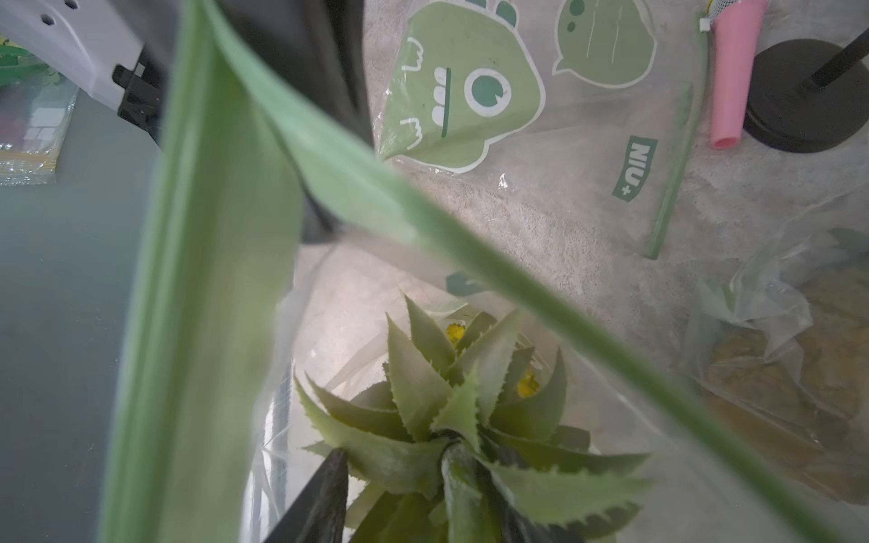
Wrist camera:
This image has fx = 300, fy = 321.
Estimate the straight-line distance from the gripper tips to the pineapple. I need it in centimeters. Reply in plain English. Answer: Close to 3 cm.
